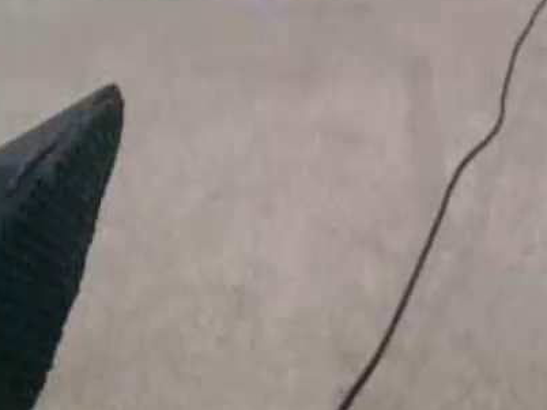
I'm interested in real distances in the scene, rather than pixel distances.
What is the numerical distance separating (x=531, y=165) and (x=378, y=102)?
10.36 inches

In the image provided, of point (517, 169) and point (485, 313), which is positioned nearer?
point (485, 313)

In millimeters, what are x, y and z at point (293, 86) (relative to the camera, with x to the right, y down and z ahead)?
(37, -155, 1138)

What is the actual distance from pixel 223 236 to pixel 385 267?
207 mm

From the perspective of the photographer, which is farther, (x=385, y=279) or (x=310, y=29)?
(x=310, y=29)

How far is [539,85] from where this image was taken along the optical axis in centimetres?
110.7

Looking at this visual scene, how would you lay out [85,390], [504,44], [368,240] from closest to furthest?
1. [85,390]
2. [368,240]
3. [504,44]

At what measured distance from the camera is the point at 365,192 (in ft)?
2.99

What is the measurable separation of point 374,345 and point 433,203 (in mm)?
221

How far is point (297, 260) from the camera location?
81.6 centimetres

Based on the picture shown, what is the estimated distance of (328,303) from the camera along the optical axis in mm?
767

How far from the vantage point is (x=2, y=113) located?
1130 millimetres

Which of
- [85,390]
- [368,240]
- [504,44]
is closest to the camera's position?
[85,390]

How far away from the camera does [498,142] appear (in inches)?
38.82

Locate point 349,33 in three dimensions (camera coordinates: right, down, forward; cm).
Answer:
(15.1, -25.4, 127.3)

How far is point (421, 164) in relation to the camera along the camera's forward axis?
0.95 meters

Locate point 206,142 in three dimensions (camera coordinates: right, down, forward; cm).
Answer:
(-9.8, -7.4, 102.3)

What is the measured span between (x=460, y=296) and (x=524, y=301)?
7.5 cm

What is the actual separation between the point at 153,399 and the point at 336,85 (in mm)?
578

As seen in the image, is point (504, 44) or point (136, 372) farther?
point (504, 44)

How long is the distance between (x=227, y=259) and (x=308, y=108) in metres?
0.32

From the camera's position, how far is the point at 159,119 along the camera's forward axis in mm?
1077

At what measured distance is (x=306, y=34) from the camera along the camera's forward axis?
1279 mm
